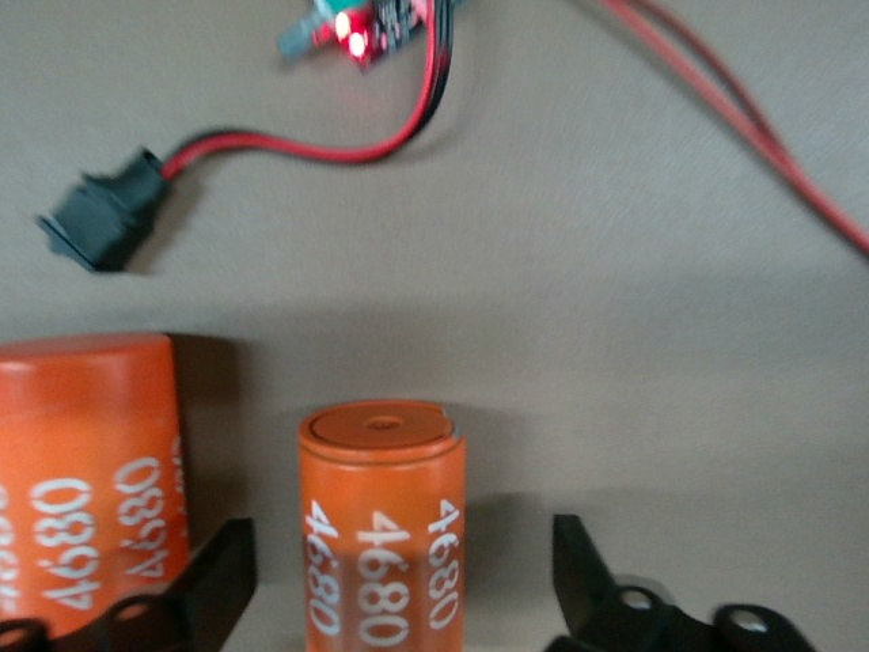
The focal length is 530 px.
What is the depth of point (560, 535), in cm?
13.8
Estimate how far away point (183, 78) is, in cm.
15.1
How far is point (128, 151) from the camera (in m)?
0.154
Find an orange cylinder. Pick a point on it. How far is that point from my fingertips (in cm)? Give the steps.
Where the fingertips would meet: at (405, 531), depth: about 16.4 cm
Orange cylinder: at (382, 462), depth: about 12.4 cm
Ahead = object depth - fingertip depth = 12.4 - 16.4 = -4.0 cm
Right of the fingertips: about -0.3 cm
Down from the fingertips: about -3.2 cm
Distance = sqrt(ahead^2 + right^2 + down^2) = sqrt((-4.0)^2 + (-0.3)^2 + (-3.2)^2) = 5.1 cm
